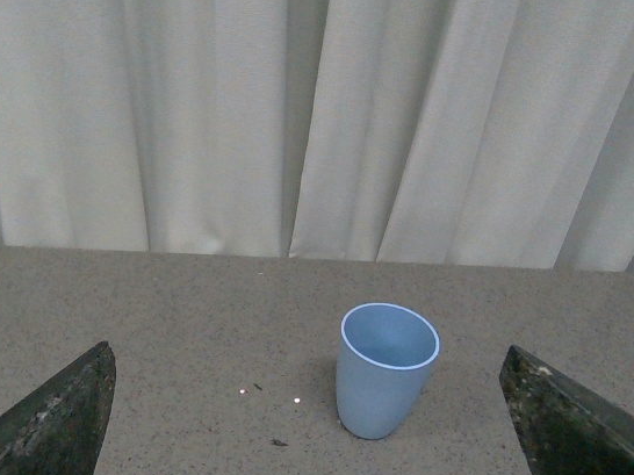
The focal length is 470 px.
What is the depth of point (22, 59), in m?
0.514
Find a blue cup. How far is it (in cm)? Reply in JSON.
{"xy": [386, 367], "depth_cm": 33.7}
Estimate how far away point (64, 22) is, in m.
0.491
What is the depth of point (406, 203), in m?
0.607
